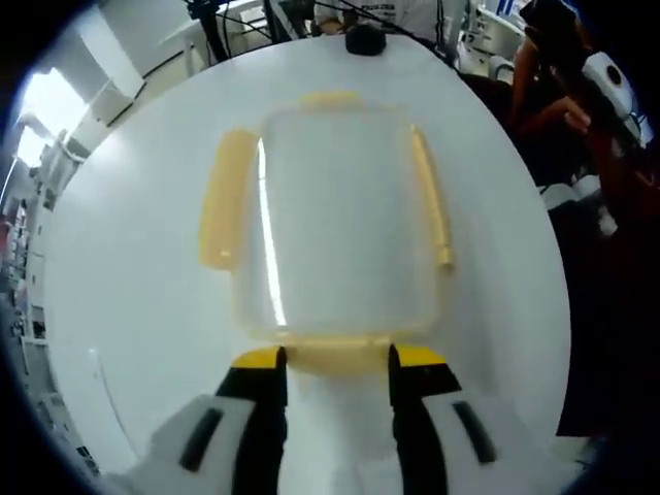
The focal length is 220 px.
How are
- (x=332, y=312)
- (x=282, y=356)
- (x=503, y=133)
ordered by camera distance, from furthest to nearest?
(x=503, y=133) → (x=332, y=312) → (x=282, y=356)

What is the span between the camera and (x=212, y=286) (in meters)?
0.144

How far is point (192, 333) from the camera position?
13.5cm

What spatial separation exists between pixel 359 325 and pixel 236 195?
12.5 cm

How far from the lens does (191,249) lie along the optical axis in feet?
0.500

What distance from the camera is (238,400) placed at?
0.056m

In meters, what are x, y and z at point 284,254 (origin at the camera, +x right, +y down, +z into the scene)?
(-0.033, 0.005, 0.143)

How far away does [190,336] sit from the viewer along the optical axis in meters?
0.134

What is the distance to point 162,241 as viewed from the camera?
0.156 meters

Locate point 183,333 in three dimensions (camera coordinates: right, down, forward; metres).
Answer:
(-0.122, 0.071, 0.135)

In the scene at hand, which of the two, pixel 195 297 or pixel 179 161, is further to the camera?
pixel 179 161

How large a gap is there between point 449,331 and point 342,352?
0.250 ft

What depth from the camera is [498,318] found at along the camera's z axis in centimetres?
12.7

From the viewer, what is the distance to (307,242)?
14.5cm

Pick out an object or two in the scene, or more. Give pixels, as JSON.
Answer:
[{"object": "clear storage box", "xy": [340, 217]}, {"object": "seated person", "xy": [578, 93]}, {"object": "round white table", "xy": [124, 309]}]

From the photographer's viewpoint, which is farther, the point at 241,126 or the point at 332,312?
the point at 241,126

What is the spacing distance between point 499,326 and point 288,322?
0.160 meters

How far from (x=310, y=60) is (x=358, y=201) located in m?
0.238
